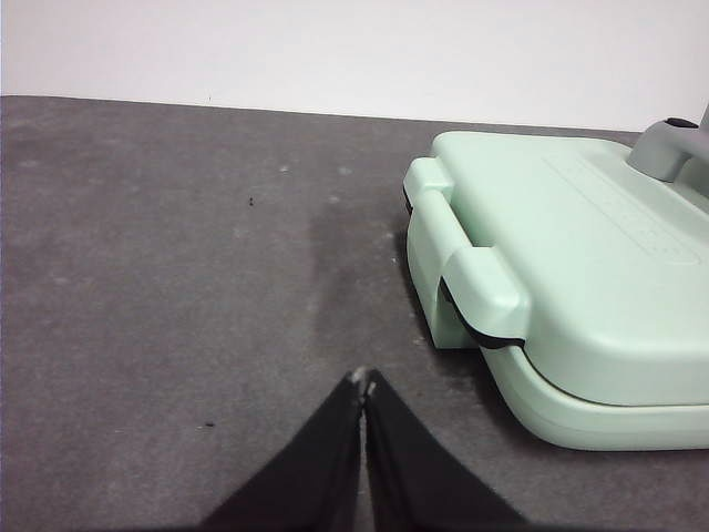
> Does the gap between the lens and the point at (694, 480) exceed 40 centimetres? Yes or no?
no
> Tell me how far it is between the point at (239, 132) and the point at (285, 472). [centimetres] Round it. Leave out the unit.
56
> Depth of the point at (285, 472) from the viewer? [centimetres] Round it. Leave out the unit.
8
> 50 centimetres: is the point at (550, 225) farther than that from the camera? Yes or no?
no
